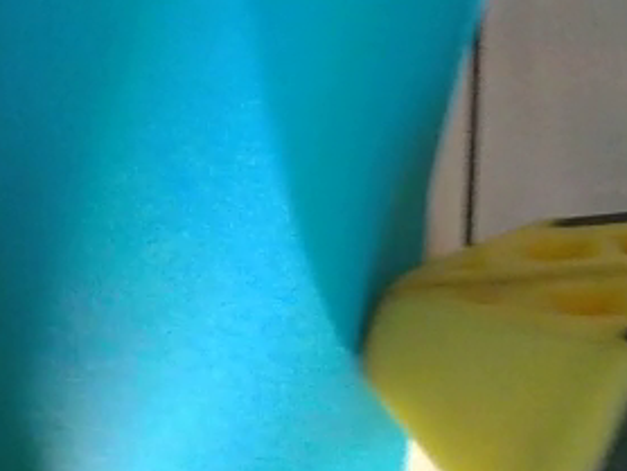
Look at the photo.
depth to the paper seen at <201, 221> - 4.2 inches.
depth to point <425, 25> - 5.6 inches.
depth to point <10, 12> - 3.2 inches.
